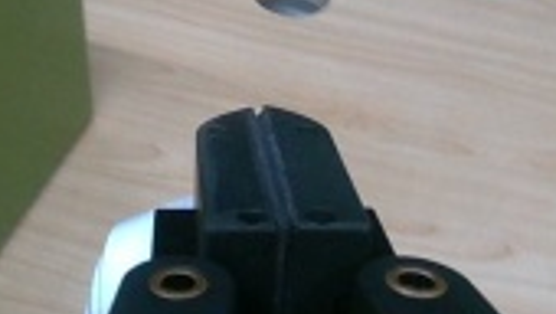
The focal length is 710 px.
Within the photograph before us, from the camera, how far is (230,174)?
0.093m

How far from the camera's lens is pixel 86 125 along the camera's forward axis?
35.6cm

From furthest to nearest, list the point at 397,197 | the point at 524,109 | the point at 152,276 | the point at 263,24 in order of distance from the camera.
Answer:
the point at 263,24, the point at 524,109, the point at 397,197, the point at 152,276

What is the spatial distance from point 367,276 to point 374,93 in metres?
0.327

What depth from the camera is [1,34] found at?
250mm

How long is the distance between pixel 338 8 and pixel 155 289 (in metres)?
0.401

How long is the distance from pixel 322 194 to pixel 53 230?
0.245 m

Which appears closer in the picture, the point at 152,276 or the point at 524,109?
the point at 152,276

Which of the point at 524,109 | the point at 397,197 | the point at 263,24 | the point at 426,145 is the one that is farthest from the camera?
the point at 263,24

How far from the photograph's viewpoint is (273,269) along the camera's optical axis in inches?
3.23

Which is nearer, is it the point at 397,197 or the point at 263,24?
the point at 397,197

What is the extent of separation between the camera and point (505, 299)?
1.023 ft

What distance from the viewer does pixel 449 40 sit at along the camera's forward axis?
0.441m

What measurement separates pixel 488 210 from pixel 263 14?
0.183 m

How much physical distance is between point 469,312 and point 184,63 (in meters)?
0.343

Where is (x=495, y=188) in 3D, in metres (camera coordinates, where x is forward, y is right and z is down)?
(0.357, 0.103, 0.015)

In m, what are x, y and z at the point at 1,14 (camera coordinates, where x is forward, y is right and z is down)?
(0.247, -0.100, -0.052)

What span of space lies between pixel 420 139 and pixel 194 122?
0.116 metres

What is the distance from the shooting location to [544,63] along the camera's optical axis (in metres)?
0.434

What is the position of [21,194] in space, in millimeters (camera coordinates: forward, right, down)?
(300, -112, 17)

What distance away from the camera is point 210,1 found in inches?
17.64

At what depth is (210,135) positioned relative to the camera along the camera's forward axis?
0.363ft
